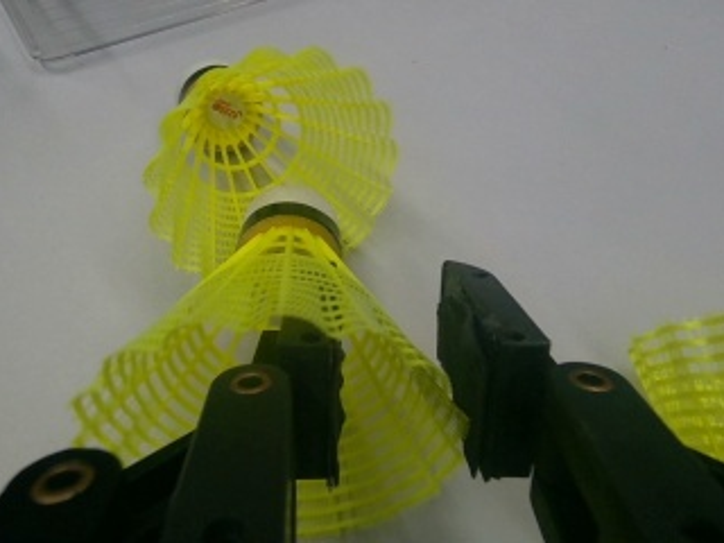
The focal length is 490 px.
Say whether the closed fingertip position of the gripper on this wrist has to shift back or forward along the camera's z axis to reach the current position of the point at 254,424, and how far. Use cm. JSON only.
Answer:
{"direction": "back", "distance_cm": 5.3}

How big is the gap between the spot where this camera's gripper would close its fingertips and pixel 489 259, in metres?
0.05

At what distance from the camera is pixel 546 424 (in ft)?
0.24

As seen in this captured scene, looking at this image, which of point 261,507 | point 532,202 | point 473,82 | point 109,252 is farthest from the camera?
point 473,82

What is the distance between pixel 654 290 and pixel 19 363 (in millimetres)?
178

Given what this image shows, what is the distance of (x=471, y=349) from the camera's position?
3.24 inches

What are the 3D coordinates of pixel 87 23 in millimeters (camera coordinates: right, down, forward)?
(-119, -107, 208)

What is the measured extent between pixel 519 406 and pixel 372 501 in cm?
4.8

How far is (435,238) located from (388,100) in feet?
0.23

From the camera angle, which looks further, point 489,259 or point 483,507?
point 489,259

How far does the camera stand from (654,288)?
150 mm

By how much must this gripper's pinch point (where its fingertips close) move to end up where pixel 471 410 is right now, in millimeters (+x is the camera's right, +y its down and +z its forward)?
(12, 16, -32)

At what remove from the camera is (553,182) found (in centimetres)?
17.3

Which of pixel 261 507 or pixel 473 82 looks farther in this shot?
pixel 473 82

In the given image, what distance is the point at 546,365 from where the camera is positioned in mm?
73

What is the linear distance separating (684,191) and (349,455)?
0.509ft

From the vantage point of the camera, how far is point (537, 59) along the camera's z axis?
21.6cm

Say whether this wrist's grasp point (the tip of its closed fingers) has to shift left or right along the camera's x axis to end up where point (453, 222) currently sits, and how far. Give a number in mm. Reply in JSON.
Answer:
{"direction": "right", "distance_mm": 24}

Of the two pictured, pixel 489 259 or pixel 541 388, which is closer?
pixel 541 388

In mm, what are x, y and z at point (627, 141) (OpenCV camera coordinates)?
(101, -49, 188)

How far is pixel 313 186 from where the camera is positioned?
150mm

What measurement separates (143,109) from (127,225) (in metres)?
0.06

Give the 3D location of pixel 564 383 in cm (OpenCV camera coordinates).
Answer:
(2.8, 1.6, 7.0)

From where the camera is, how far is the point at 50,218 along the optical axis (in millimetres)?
148

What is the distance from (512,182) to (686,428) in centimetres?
10.0

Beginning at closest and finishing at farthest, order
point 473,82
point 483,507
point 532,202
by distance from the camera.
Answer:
point 483,507 → point 532,202 → point 473,82

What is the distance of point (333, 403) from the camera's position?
7.3 centimetres
